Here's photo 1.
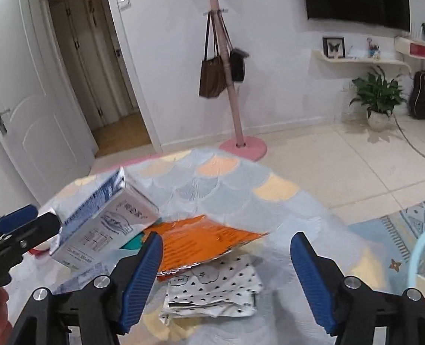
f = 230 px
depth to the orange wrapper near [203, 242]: 0.6 ft.
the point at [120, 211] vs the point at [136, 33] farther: The point at [136, 33].
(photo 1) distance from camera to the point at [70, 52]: 7.9 ft.
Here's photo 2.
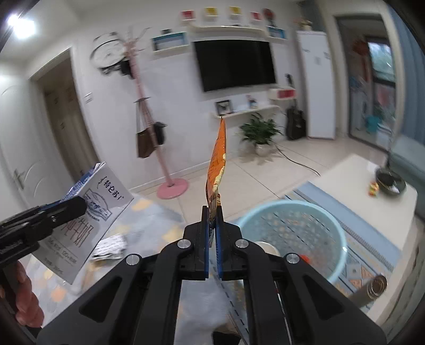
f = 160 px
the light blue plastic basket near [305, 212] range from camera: 1.2 ft.
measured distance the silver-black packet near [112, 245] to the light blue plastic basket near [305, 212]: 1.5 ft.
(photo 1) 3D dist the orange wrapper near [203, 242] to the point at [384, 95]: 6.2 ft.
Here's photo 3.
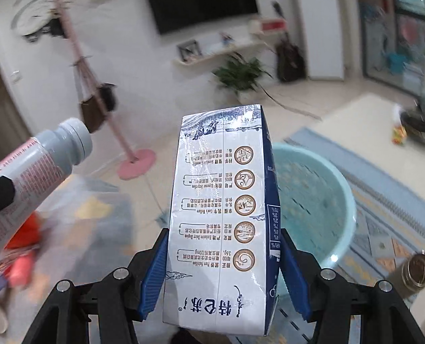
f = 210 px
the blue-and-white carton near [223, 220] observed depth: 0.3 ft.
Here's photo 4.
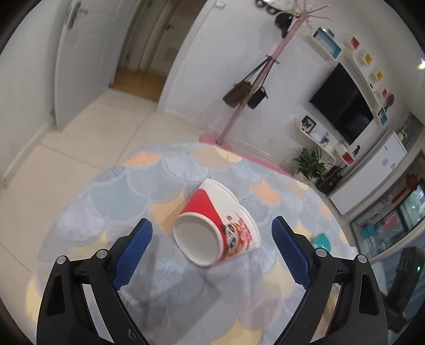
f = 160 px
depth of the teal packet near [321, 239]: 0.8 ft.
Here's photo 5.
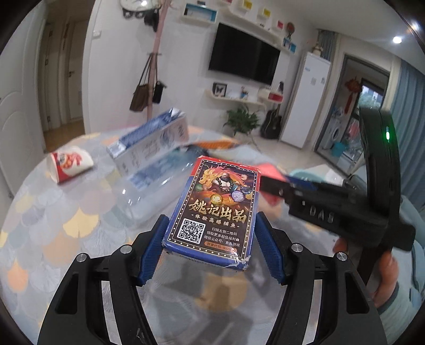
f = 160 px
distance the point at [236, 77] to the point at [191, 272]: 7.2 ft.
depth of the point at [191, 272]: 0.5 ft.
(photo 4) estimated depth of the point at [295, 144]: 6.1 ft.
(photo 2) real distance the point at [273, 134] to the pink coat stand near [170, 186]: 4.5 ft.
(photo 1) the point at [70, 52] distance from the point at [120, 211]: 11.2 ft.
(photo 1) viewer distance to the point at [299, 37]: 4.6 ft.
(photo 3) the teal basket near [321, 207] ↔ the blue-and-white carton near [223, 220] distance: 1.0 ft.
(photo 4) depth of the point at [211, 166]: 0.8 ft.
